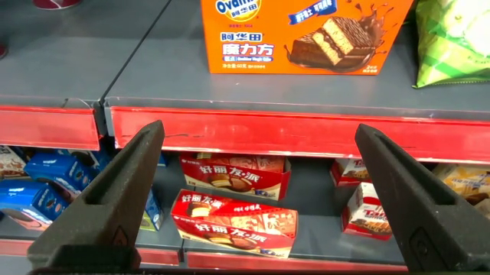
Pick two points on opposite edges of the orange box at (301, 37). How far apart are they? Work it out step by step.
Real span ≈ 17.8 cm
Edge pixels: (205, 37), (395, 37)
Apparent span = 395 - 205 = 190 px
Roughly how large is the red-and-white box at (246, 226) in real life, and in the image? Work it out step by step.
Real span ≈ 24.2 cm
Edge pixels: (172, 212), (295, 236)
Apparent span = √((295 - 172)² + (236 - 212)²) = 125 px
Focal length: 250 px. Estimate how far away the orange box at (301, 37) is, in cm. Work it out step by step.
Depth = focal length · real span / apparent span = 250 · 17.8 / 190 = 23.4 cm
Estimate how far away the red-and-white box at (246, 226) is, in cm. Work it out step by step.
Depth = focal length · real span / apparent span = 250 · 24.2 / 125 = 48.4 cm
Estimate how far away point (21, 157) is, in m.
0.59
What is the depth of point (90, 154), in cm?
61.1
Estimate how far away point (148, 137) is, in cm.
10.7
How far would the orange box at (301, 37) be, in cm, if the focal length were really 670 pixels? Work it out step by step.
Depth = focal length · real span / apparent span = 670 · 17.8 / 190 = 62.8 cm
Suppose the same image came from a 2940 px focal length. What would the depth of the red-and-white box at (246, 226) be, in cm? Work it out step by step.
Depth = focal length · real span / apparent span = 2940 · 24.2 / 125 = 569.2 cm
